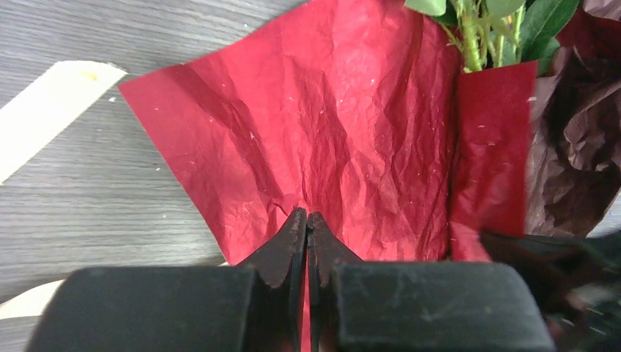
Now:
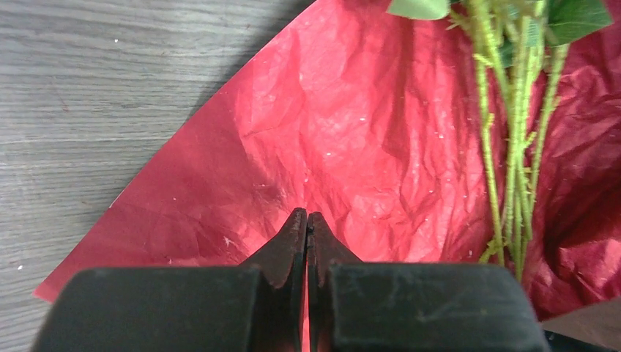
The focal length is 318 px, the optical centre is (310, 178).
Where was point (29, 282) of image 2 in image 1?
[160, 182]
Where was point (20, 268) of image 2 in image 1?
[157, 169]
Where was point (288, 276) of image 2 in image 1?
on the gripper
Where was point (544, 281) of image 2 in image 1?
hidden
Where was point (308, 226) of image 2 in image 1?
on the gripper
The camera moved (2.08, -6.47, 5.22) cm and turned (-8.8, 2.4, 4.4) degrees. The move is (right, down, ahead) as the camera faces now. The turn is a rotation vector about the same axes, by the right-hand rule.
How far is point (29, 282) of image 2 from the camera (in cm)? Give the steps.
Match in image 1: (160, 182)
Lens distortion: small
Without the rotation = (160, 182) rotated by (8.8, -2.4, -4.4) degrees = (141, 145)
Disparity in y = 145 − 282 = -137 px
Pixels from centre = 145 − 178 = -33 px
Depth = (focal length × move down − pixels from centre × move ahead) ÷ disparity = (318 × (-6.47) − (-33) × 5.22) ÷ (-137) = (-2057.46 − (-172.26)) ÷ (-137) = -1885.2 ÷ (-137) = 13.8 cm
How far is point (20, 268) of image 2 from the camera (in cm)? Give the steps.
Match in image 1: (157, 169)
Lens distortion: small
Without the rotation = (157, 169) rotated by (8.8, -2.4, -4.4) degrees = (136, 132)
Disparity in y = 132 − 268 = -136 px
Pixels from centre = 132 − 178 = -46 px
Depth = (focal length × move down − pixels from centre × move ahead) ÷ disparity = (318 × (-6.47) − (-46) × 5.22) ÷ (-136) = (-2057.46 − (-240.12)) ÷ (-136) = -1817.34 ÷ (-136) = 13.4 cm
